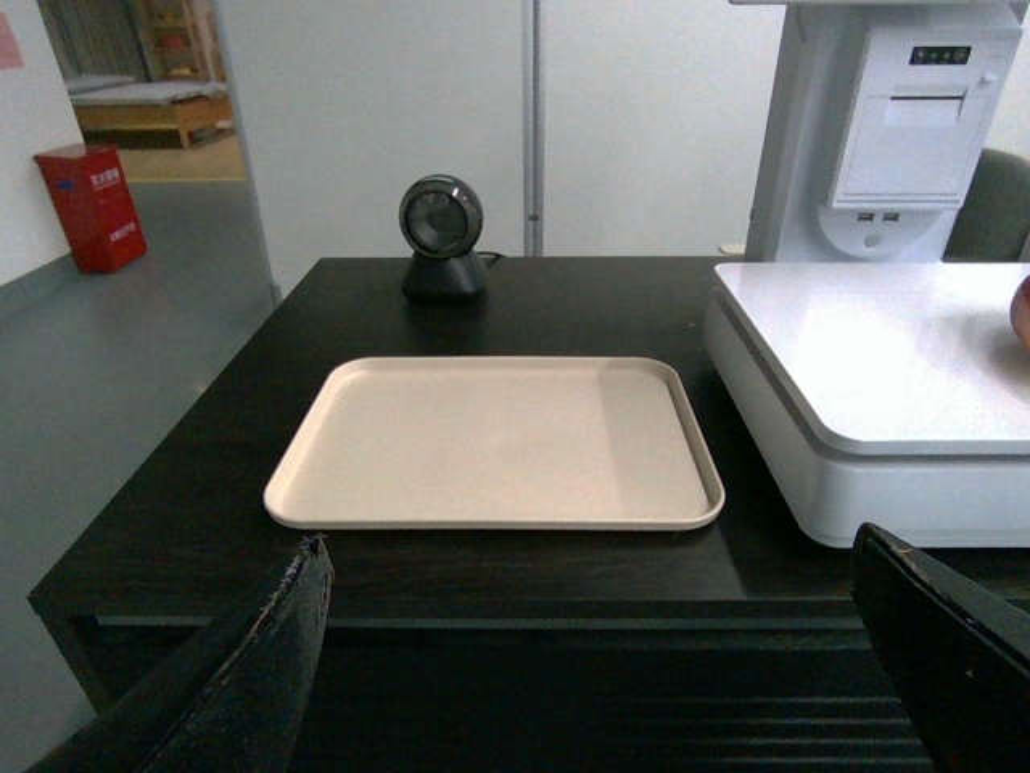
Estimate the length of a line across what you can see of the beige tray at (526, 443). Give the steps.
Real span ≈ 30.3 cm
Edges: (292, 443), (704, 443)
Span in pixels = 704 − 292 = 412 px
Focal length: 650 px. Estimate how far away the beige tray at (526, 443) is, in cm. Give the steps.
Depth = focal length × real span ÷ span in pixels = 650 × 30.3 ÷ 412 = 47.8 cm
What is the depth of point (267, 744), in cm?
7.0
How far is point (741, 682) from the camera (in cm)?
36.8
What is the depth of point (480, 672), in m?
0.368
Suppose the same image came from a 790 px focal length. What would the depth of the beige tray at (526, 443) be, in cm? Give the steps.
Depth = focal length × real span ÷ span in pixels = 790 × 30.3 ÷ 412 = 58.1 cm
